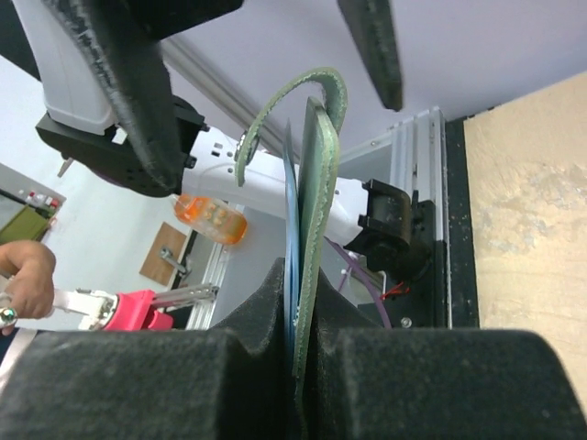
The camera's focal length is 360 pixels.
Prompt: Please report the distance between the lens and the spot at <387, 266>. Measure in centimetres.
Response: 44.1 centimetres

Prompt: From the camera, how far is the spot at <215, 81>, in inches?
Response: 25.2 inches

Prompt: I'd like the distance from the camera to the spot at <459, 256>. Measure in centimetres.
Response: 47.3 centimetres

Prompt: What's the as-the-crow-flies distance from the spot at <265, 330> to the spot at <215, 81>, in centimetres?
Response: 64.7 centimetres

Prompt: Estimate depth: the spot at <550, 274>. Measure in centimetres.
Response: 38.6 centimetres

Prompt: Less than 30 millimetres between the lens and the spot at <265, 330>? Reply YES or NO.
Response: NO

